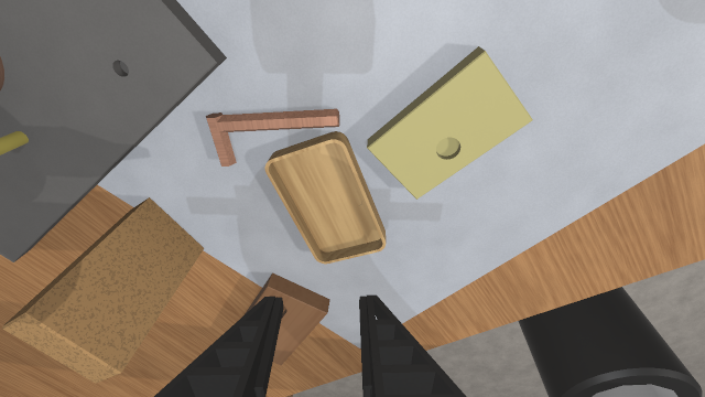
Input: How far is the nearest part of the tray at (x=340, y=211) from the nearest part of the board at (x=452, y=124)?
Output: 1cm
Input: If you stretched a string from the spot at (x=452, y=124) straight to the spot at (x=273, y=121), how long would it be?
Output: 8cm
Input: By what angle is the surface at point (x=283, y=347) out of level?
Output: 0°
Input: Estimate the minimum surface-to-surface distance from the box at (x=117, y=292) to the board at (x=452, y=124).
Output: 12cm
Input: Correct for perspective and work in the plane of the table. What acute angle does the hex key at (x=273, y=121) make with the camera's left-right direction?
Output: 4°
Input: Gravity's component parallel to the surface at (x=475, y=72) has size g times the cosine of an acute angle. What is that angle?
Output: 90°
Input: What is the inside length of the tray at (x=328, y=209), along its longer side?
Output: 7cm
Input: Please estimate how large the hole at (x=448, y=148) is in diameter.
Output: 1cm
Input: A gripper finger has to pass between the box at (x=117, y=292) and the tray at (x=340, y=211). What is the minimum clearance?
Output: 7cm
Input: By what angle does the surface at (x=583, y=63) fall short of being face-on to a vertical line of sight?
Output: 0°
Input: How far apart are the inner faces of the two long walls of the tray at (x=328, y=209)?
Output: 4cm
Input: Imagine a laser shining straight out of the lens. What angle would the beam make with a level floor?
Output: 57°
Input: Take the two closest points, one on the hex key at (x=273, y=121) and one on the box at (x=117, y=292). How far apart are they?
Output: 5cm
